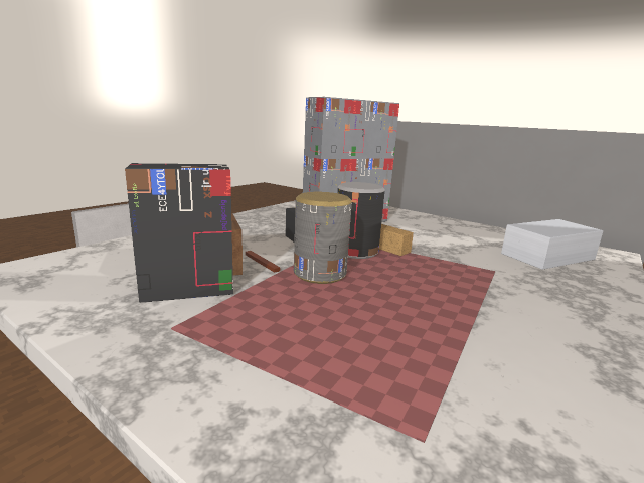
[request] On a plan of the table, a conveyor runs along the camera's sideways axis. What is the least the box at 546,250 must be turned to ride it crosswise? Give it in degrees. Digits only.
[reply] 63
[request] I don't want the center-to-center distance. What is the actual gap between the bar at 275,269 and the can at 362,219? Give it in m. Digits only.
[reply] 0.11
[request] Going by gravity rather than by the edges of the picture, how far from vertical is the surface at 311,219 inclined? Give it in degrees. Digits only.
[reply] 0
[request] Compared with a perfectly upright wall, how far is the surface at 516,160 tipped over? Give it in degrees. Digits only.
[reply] 0
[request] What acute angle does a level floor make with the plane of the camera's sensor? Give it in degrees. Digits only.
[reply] 72
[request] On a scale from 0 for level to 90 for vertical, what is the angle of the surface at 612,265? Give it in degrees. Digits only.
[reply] 0
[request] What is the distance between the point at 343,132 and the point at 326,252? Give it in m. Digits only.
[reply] 0.32
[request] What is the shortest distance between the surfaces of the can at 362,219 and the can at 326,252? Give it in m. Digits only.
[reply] 0.05
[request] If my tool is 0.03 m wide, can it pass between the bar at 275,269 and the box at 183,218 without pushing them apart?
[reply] yes
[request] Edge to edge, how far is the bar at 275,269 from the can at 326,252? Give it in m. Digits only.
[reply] 0.02
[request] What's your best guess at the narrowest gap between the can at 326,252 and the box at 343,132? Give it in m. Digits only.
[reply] 0.19
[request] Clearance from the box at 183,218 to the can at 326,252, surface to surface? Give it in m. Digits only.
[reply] 0.09
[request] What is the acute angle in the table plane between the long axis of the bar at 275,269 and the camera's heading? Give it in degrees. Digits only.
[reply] 40
